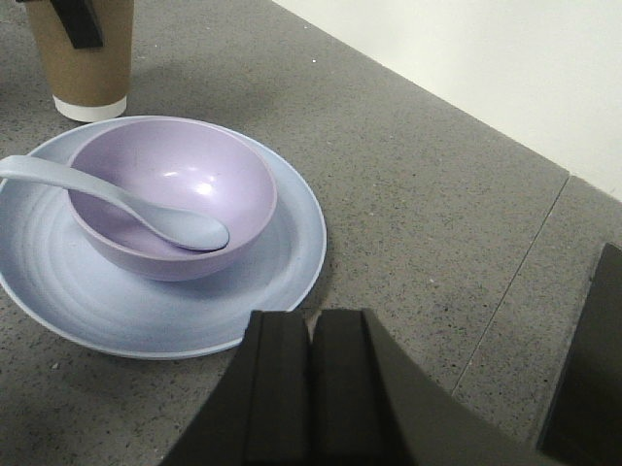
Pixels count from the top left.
- Hey, which is nearer the camera, the spot at (x=328, y=49) or the spot at (x=578, y=248)?
(A) the spot at (x=328, y=49)
(B) the spot at (x=578, y=248)
- (B)
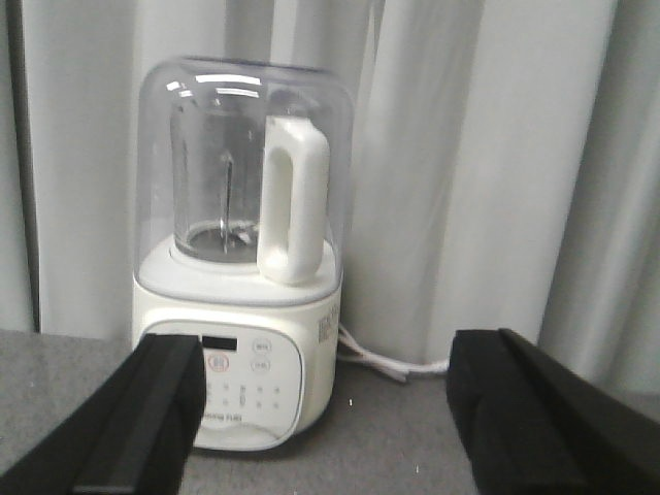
- Hey, which is nearer the camera, the spot at (x=587, y=338) or the spot at (x=263, y=435)?
(A) the spot at (x=587, y=338)
(B) the spot at (x=263, y=435)
- (B)
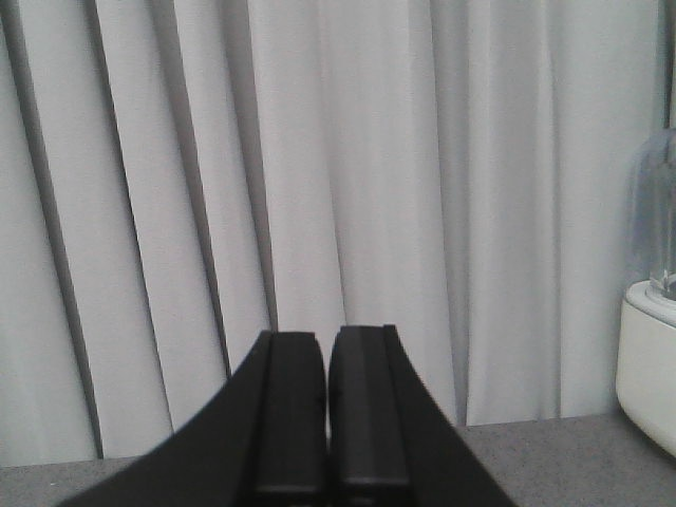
- Hey, which is nearer the camera, the spot at (x=374, y=486) or the spot at (x=257, y=64)?
(A) the spot at (x=374, y=486)
(B) the spot at (x=257, y=64)
- (A)
